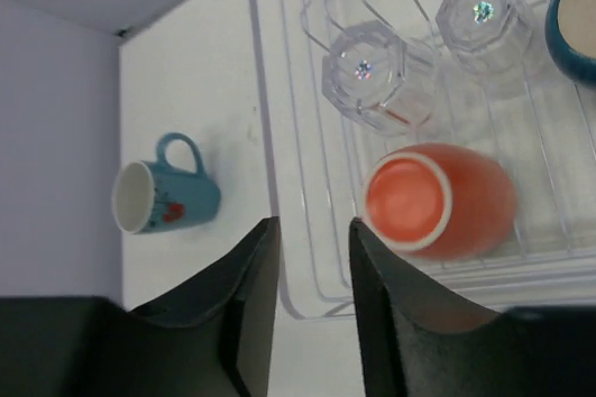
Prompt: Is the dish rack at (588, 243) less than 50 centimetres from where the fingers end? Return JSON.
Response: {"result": true}

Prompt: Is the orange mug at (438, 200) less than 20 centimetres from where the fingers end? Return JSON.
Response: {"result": true}

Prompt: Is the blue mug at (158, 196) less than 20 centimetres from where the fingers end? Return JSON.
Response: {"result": false}

